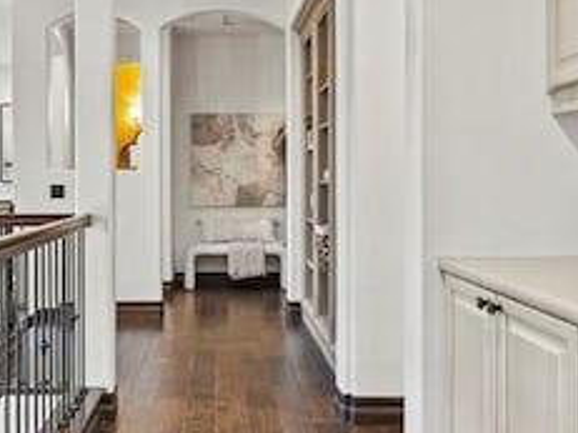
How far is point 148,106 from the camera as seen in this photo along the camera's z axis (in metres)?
6.88

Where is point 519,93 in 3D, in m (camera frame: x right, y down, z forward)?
(0.69, -0.38, 2.53)

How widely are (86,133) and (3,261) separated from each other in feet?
5.33

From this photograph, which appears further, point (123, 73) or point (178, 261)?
point (178, 261)

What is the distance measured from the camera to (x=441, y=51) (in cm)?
250

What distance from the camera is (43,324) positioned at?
3.31 meters

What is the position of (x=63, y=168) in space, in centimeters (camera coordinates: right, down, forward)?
(-200, -42, 702)

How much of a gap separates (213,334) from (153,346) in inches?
22.5

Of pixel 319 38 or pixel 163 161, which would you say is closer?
pixel 319 38

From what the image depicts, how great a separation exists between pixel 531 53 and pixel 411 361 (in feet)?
3.44

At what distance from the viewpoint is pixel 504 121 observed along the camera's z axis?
2.53 meters

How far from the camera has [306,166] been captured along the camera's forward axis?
636 centimetres

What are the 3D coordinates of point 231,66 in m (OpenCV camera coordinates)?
(-0.67, -1.70, 9.05)

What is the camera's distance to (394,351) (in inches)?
152

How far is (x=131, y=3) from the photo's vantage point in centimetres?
699

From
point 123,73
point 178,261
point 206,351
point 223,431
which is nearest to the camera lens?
point 223,431

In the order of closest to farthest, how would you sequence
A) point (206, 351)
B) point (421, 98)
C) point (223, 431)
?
1. point (421, 98)
2. point (223, 431)
3. point (206, 351)

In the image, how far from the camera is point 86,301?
12.6ft

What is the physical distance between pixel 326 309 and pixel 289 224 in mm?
1857

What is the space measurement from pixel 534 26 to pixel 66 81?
18.9ft

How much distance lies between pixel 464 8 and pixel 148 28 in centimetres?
494

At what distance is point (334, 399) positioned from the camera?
4.19 m
